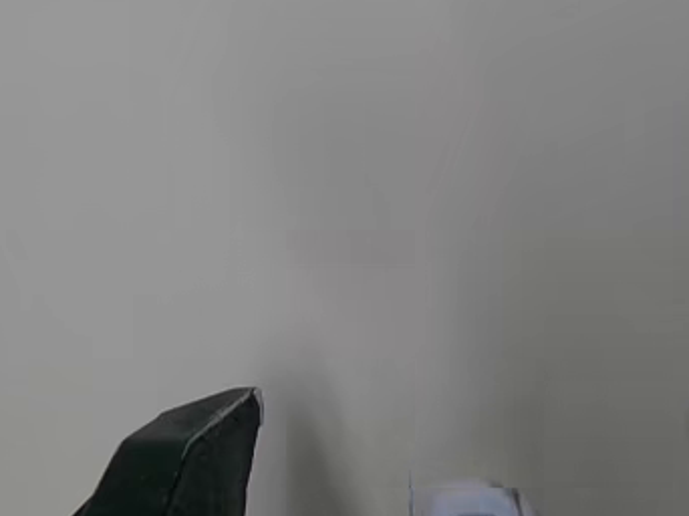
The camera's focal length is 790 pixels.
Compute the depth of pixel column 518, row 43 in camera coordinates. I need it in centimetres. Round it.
Pixel column 518, row 43 sits about 11 cm away.

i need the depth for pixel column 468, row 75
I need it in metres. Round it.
About 0.11 m from the camera.

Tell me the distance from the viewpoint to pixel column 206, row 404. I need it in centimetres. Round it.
Approximately 10 cm.

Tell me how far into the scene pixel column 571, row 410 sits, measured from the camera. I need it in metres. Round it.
That's 0.10 m.

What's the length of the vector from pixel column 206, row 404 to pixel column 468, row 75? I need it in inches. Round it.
About 2 in, straight-line.

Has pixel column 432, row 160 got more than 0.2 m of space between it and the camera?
Nope

